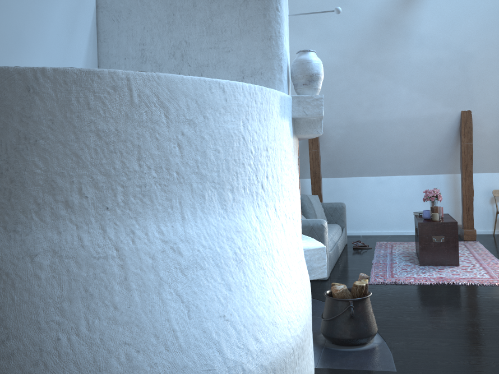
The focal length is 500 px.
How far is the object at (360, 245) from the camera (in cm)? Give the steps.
Opposite edges: (352, 248), (371, 248)
True size: about 26.2 cm
Size in the image = 371 - 352 = 19 px
Depth = focal length * true size / size in the image = 500 * 26.2 / 19 = 689.5 cm
